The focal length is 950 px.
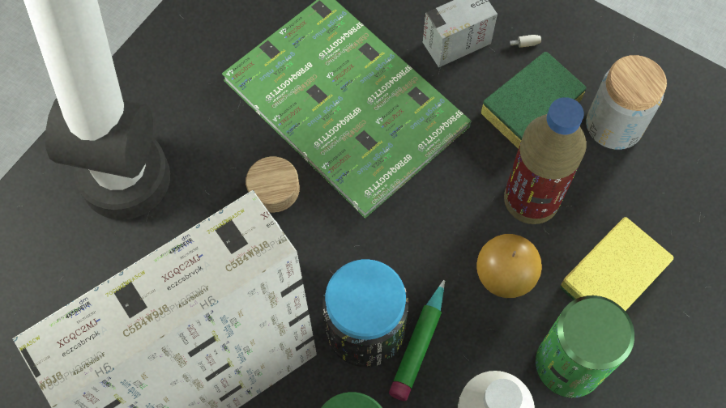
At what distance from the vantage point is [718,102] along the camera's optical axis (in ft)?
3.397

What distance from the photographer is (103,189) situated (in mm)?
958

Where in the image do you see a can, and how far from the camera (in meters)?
(584,346), 0.803 meters

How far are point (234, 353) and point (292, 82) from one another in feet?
1.217

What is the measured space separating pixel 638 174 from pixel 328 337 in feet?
1.229

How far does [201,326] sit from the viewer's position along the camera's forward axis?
66.3cm

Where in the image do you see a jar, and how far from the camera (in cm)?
(365, 312), 83.0 cm

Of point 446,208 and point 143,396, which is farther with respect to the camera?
point 446,208

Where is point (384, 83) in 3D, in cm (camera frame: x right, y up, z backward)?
(2.3, 13.1, -102.9)

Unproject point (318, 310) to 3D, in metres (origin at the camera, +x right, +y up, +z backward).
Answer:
(-0.045, -0.106, -0.943)

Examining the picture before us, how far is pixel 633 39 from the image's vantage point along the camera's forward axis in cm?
106.8

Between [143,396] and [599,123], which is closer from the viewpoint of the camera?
[143,396]

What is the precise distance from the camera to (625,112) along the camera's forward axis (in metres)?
0.939

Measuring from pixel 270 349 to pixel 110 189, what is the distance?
0.266 m

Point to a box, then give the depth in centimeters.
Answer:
[458, 29], 100.4 centimeters

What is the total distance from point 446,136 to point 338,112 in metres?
0.119

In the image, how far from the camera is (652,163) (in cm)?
100.6

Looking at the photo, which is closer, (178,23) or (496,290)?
(496,290)

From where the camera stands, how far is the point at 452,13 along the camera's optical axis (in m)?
1.012

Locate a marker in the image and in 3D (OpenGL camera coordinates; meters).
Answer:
(417, 346), at (0.053, -0.137, -0.909)

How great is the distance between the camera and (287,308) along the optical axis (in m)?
0.750
